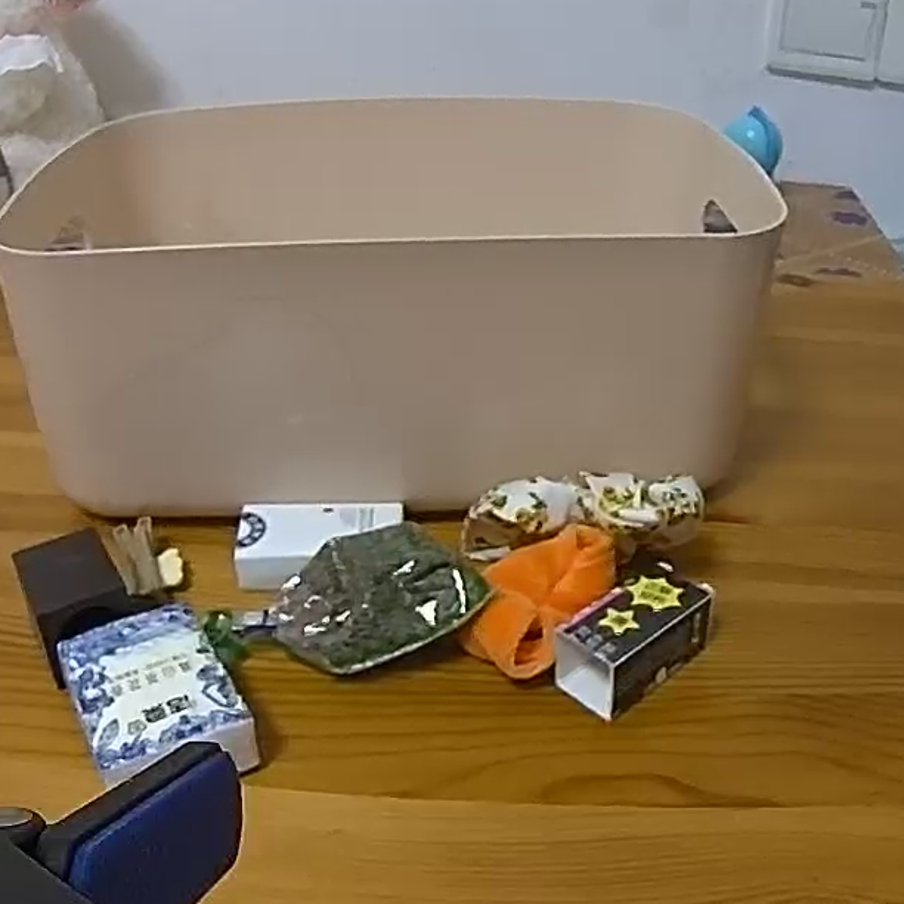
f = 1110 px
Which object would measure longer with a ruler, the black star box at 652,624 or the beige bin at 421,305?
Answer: beige bin
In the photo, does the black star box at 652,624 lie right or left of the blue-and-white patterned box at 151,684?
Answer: right
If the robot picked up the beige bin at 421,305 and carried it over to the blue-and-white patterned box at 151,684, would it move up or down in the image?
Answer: down
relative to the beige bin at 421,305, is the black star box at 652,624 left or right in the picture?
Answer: right
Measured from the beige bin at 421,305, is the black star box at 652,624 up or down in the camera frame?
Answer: down
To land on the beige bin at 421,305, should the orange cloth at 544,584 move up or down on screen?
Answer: up
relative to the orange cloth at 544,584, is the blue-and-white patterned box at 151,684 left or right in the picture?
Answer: left
